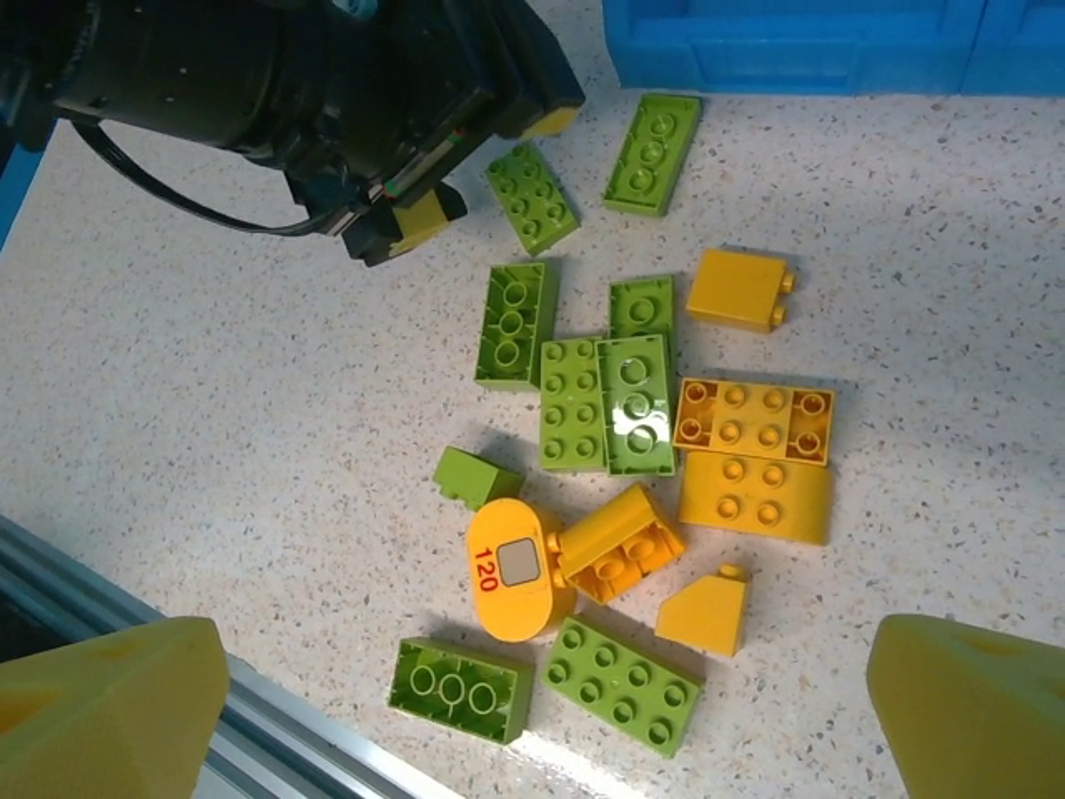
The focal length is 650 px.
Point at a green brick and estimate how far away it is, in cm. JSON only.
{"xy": [641, 694], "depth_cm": 26.9}
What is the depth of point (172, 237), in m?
0.49
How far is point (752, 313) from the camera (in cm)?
29.2
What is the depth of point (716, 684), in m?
0.28
